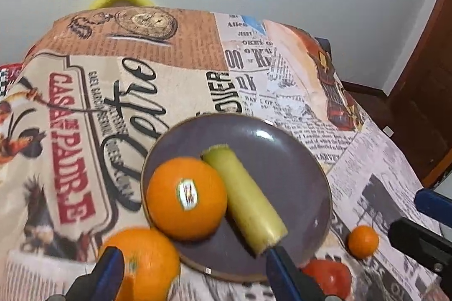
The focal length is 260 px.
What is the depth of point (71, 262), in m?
0.193
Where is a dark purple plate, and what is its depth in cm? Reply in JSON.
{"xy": [289, 176], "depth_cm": 27.1}
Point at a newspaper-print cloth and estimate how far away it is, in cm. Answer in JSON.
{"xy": [18, 210], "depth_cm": 20.3}
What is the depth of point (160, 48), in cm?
41.1
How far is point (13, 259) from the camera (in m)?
0.175
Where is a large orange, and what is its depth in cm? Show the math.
Position in the image: (187, 200)
Opposite edges: (150, 178), (221, 219)
Apparent size = √((221 - 150)² + (219 - 178)²) = 82 px
Physical size ≈ 6.3 cm
Distance from the camera = focal length × physical size / apparent size = 260 × 6.3 / 82 = 20.0 cm
